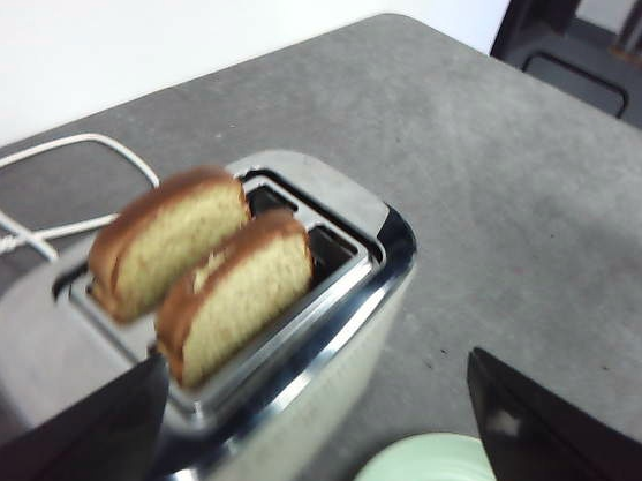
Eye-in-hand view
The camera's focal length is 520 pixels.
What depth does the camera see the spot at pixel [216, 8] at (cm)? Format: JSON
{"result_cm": 76.4}

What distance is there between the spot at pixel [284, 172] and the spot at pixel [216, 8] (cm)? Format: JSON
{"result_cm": 49.4}

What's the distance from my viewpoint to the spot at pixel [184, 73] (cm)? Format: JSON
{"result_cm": 78.7}

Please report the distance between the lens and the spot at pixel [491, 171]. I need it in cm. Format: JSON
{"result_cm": 74.8}

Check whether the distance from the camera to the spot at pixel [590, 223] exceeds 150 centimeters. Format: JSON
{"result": false}

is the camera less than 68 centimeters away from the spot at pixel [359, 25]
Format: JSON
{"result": false}

